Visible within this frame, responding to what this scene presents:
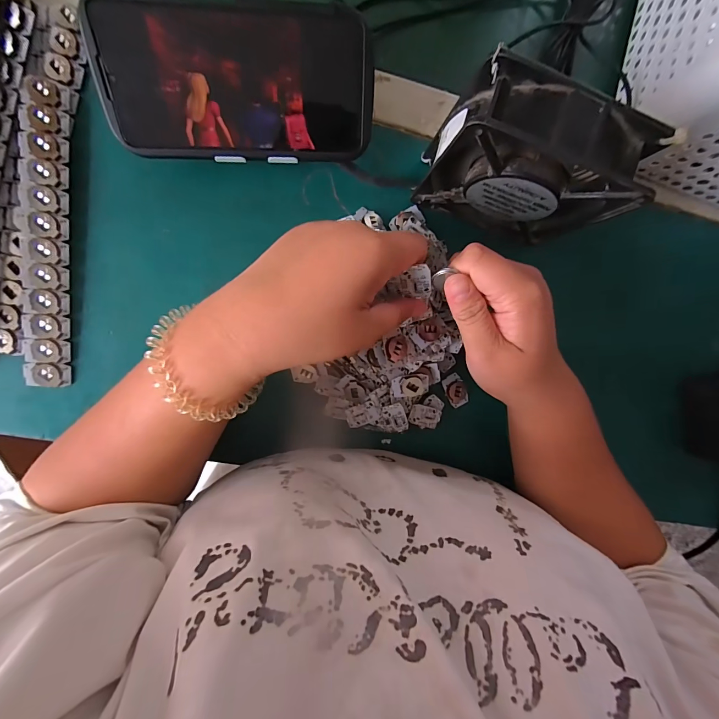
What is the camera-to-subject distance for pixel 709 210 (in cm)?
33.1

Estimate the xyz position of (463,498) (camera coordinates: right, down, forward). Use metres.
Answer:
(0.071, 0.095, 0.235)

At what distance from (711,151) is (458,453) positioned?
1.075 ft

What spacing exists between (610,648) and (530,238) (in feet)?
0.91

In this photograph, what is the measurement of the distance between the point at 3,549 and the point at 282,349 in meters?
0.17

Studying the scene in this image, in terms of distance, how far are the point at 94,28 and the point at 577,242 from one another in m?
0.46

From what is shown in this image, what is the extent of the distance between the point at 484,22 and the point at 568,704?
1.564 feet

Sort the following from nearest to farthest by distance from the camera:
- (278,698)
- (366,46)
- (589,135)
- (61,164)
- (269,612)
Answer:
(278,698) < (269,612) < (589,135) < (366,46) < (61,164)

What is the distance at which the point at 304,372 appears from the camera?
0.28 m

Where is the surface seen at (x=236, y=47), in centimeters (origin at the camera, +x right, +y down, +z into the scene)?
(-7.7, -19.6, 21.6)

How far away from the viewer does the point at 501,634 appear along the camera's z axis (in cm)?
16.7

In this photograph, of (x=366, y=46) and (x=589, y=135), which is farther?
(x=366, y=46)

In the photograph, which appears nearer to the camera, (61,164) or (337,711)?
(337,711)

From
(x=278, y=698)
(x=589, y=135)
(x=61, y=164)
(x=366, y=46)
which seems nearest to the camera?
(x=278, y=698)

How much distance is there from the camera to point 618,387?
391 millimetres

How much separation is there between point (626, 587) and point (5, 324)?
0.45 m

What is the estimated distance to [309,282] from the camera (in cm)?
16.9

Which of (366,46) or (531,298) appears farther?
(366,46)

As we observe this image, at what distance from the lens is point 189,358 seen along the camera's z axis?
172 millimetres

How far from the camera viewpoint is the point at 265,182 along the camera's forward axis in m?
0.28

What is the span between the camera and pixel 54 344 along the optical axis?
0.852 feet

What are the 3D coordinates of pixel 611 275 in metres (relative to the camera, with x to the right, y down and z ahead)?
(0.283, -0.094, 0.386)

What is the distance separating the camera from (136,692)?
0.406 feet
